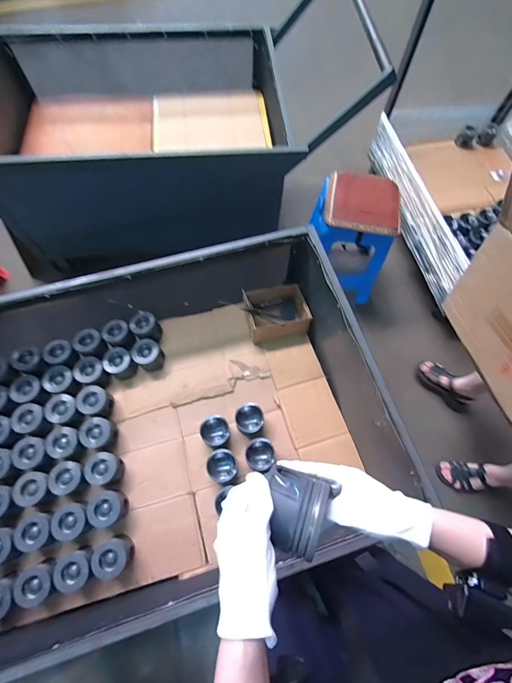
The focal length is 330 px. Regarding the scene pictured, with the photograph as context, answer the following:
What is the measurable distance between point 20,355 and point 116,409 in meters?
0.331

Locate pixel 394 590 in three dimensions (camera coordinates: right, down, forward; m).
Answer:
(0.205, 0.369, 0.493)

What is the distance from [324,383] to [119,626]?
0.770 metres

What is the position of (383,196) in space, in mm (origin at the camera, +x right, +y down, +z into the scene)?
(471, -535, 1228)

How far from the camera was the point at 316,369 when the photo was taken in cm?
109.3

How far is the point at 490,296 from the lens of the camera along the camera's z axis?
2.651ft

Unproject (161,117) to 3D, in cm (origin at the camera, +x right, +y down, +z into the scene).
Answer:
(-40.0, -94.3, 140.0)

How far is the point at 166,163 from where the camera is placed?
3.575ft

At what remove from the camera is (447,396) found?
1.396 meters

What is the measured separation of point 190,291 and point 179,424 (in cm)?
42.9

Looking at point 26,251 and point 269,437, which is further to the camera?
point 26,251

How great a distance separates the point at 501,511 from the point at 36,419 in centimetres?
181.8

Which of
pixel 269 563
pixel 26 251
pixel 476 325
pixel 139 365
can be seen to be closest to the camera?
pixel 269 563

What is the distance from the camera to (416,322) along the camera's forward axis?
5.028 ft

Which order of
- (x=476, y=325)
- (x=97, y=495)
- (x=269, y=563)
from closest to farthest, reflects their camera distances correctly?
(x=269, y=563) → (x=476, y=325) → (x=97, y=495)

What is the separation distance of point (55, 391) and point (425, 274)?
1530 millimetres

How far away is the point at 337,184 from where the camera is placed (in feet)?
4.166

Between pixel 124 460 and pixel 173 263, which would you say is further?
pixel 124 460

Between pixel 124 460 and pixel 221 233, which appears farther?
pixel 221 233

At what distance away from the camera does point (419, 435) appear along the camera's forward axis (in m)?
1.438

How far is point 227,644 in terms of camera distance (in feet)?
0.941

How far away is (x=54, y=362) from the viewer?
1.044 metres

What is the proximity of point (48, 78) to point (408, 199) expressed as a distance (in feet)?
5.347
